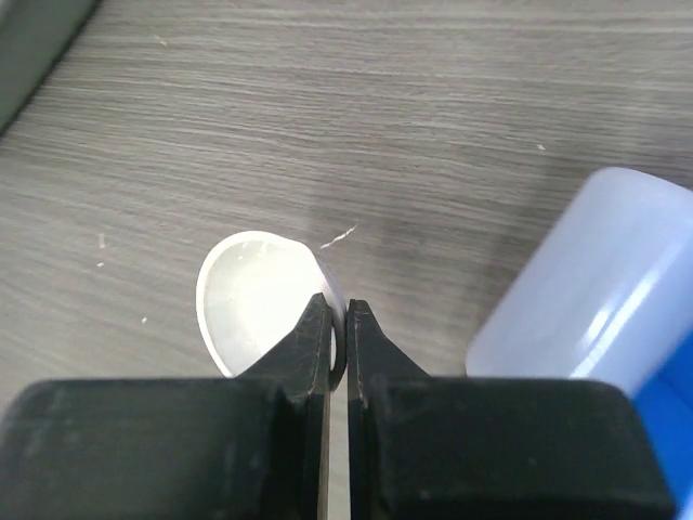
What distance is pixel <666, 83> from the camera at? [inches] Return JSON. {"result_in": 7.1}
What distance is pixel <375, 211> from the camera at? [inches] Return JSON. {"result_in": 9.1}
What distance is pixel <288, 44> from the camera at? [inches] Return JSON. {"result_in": 9.5}
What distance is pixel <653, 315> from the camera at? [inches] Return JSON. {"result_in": 5.6}
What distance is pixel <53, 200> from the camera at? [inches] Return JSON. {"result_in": 12.7}
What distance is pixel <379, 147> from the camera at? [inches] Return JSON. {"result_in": 9.0}
